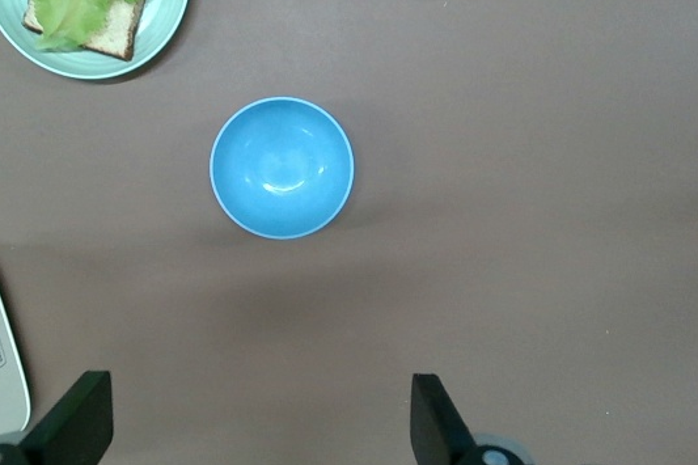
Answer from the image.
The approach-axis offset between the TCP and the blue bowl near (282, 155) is 351 millimeters.
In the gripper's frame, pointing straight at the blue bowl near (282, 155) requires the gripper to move up.
